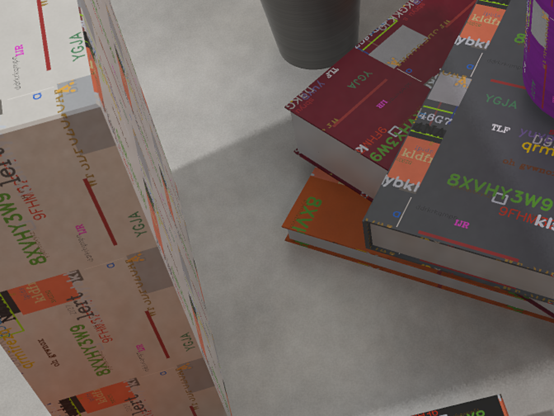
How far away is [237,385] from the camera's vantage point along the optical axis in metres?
0.444

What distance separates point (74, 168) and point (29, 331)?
0.077 meters

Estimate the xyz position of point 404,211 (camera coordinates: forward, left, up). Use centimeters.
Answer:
(40.7, -5.3, -0.2)

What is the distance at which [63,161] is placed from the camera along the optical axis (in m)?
0.275

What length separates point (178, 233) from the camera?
430 millimetres

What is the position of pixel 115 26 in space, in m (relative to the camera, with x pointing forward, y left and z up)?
(0.407, 0.066, 0.074)

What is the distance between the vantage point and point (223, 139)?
539 millimetres

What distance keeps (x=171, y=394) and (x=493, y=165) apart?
0.163m

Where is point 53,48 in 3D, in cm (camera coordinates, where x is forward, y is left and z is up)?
(27.9, 6.2, 4.5)

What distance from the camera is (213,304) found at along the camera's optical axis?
0.473 meters

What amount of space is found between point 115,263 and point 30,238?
1.16 inches

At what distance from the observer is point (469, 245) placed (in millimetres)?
392

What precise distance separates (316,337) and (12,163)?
216 millimetres

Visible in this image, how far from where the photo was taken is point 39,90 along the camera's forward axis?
10.60 inches

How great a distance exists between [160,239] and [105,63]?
6.0cm

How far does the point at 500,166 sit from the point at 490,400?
98mm

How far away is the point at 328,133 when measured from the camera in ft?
1.535

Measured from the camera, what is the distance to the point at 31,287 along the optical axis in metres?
0.312
